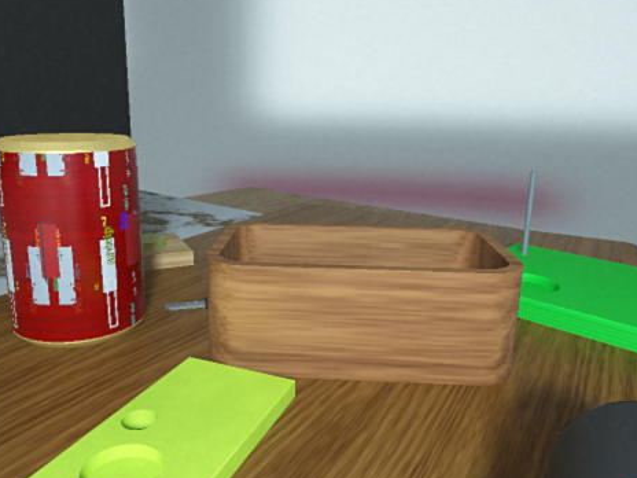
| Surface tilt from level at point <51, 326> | 90° |
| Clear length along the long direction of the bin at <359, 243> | 142mm |
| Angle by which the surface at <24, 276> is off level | 90° |
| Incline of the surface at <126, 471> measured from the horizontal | 0° |
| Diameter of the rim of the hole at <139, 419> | 14mm |
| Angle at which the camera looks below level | 14° |
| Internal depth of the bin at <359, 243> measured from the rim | 50mm |
